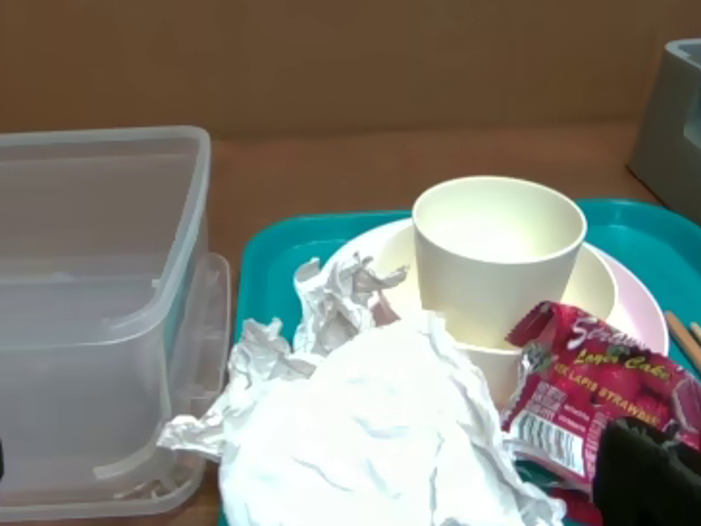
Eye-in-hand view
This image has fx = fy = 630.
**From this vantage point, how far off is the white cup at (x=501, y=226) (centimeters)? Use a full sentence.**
From the lens, the white cup at (x=501, y=226) is about 30.6 centimeters away.

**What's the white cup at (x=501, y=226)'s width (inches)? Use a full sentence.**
The real-world width of the white cup at (x=501, y=226) is close to 2.6 inches.

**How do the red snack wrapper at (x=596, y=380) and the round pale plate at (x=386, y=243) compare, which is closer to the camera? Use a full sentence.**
Between the red snack wrapper at (x=596, y=380) and the round pale plate at (x=386, y=243), the one more in the foreground is the red snack wrapper.

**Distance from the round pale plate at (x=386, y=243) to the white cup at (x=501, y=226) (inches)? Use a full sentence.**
The vector from the white cup at (x=501, y=226) to the round pale plate at (x=386, y=243) has a length of 4.3 inches.

